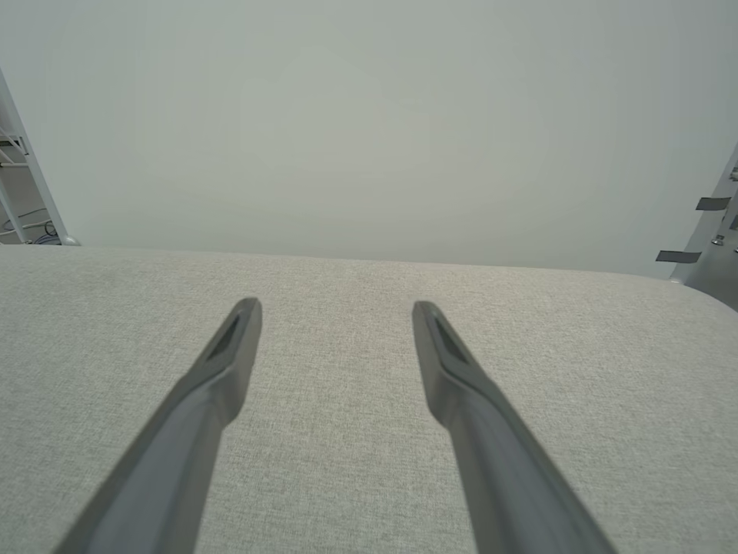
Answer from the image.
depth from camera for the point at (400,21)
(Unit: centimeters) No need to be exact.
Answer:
51
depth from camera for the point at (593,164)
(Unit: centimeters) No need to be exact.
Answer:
60
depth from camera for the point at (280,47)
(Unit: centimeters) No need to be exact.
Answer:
53
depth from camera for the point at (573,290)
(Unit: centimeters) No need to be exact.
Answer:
42
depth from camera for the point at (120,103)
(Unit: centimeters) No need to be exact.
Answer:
58
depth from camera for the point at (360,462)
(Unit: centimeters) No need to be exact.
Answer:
23
